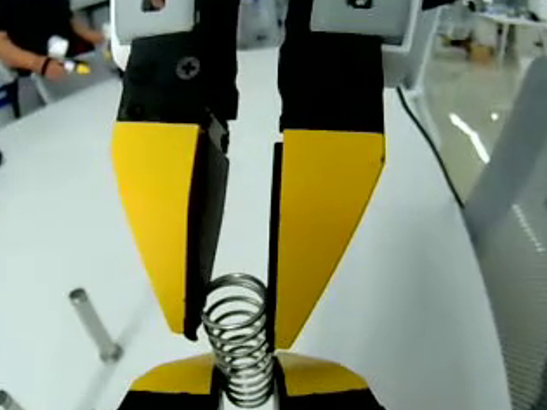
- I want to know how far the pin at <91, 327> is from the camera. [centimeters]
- About 19.3 cm.
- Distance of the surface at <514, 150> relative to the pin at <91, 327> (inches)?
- Somewhere around 13.6 in.
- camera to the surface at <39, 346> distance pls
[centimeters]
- Depth: 22.0 cm.
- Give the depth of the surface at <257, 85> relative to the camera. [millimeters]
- That's 847 mm.
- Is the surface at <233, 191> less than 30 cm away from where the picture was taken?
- No
